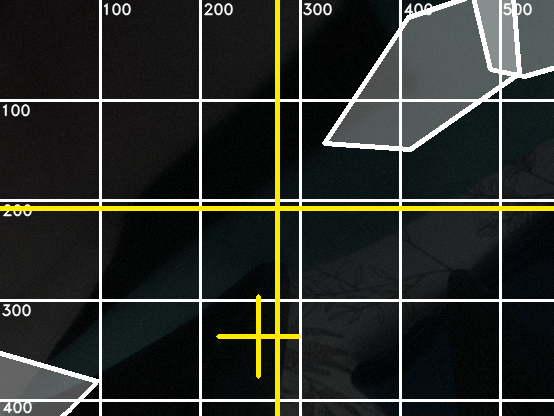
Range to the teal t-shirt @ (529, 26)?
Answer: The image puts the teal t-shirt @ (529, 26) at a depth of 12 centimetres.
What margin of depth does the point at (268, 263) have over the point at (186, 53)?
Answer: Compared with the point at (186, 53), the point at (268, 263) is farther from the lens by 3 centimetres.
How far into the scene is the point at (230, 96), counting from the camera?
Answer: The point at (230, 96) lies at roughly 12 centimetres from the camera.
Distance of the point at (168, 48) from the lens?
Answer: The point at (168, 48) is at a depth of 11 centimetres.
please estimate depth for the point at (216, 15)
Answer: Looking through the camera, the point at (216, 15) is about 11 centimetres away.
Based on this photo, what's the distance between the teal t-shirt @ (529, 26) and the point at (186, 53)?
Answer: The direct distance between the teal t-shirt @ (529, 26) and the point at (186, 53) works out to 6 centimetres.
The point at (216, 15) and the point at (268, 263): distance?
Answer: Straight-line distance, the point at (216, 15) to the point at (268, 263): 6 centimetres.
